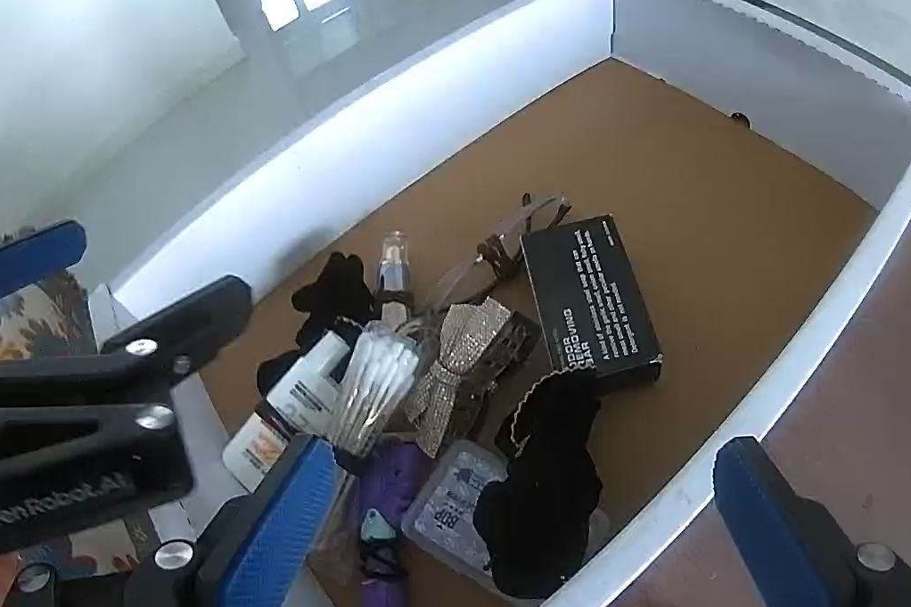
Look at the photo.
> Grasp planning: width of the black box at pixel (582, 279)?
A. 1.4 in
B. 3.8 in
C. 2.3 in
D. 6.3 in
C
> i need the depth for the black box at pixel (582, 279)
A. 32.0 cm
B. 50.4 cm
A
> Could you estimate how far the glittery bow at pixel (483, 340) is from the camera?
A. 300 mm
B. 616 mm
A
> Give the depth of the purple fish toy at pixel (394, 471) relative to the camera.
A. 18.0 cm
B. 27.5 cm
B
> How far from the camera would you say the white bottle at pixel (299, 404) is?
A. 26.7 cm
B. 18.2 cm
A
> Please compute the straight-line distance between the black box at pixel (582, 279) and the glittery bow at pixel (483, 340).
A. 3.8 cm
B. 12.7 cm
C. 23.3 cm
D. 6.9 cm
D
